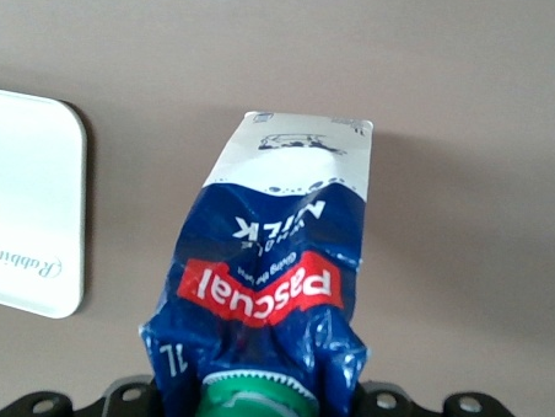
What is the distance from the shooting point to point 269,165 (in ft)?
0.570

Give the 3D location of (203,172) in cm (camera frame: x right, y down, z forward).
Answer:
(-6.4, -3.1, 41.3)

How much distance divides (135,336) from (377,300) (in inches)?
9.63

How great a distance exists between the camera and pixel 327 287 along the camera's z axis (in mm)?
114

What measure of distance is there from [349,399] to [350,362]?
1.4 centimetres

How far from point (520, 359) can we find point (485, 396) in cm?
33.4

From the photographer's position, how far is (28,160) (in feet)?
1.477

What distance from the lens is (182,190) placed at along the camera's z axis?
0.422 metres

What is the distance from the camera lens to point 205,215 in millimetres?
147

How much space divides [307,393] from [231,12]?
1.068ft

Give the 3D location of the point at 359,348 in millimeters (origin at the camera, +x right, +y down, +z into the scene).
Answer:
(18, 31, 105)

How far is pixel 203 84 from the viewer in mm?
388

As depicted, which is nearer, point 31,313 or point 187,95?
point 187,95

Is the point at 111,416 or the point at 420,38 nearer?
the point at 111,416

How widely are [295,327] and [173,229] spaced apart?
34.0 centimetres

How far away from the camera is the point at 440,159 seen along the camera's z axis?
36.0cm

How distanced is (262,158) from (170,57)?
248 millimetres

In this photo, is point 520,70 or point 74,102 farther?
point 74,102

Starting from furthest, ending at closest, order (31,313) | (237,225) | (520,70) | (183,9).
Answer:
(31,313) > (183,9) > (520,70) > (237,225)

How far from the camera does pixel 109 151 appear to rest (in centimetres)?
42.8

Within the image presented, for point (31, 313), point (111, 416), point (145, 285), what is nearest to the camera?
point (111, 416)

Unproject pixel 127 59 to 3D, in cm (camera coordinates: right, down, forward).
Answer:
(-12.7, -12.6, 39.8)

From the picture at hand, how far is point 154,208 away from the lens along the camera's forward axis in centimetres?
43.5
